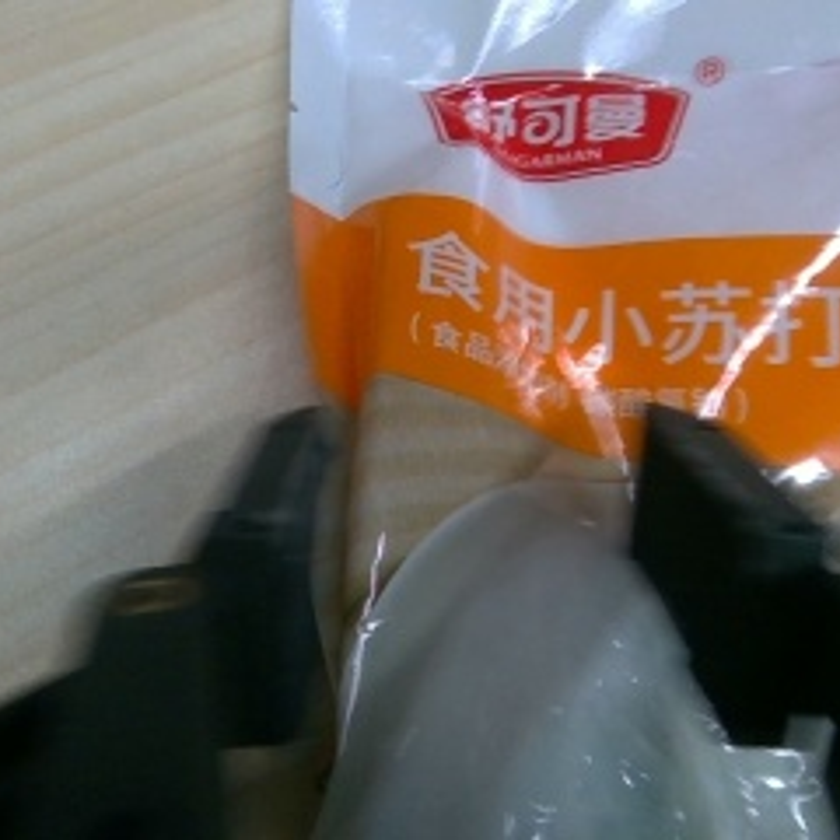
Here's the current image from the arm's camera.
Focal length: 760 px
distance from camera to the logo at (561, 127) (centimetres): 10.6
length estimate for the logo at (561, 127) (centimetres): 3.3
